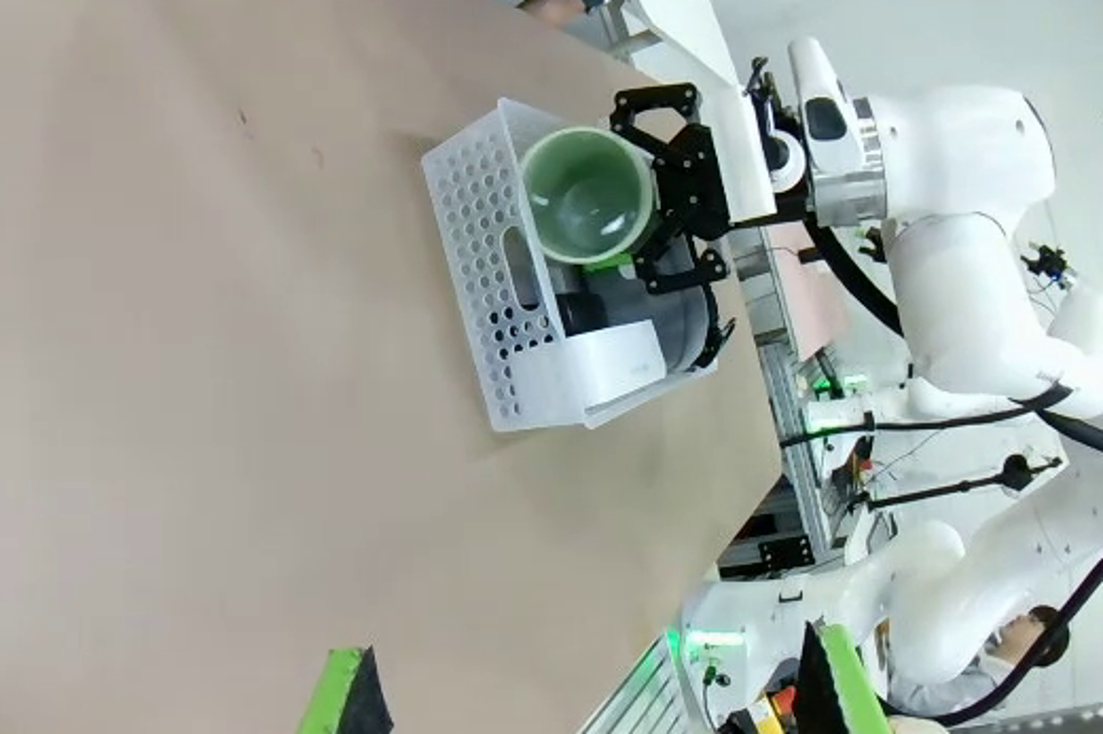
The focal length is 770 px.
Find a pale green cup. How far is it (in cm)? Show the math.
Position in the image: (589, 185)
Edges: (574, 128), (609, 257)
Size in pixels = sqrt((609 - 574)^2 + (257 - 128)^2) = 134 px
Physical size: about 9.0 cm
Depth = focal length * physical size / size in pixels = 770 * 9.0 / 134 = 51.7 cm
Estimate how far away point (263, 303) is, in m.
0.360
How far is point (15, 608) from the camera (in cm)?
23.0
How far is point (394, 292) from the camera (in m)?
0.444
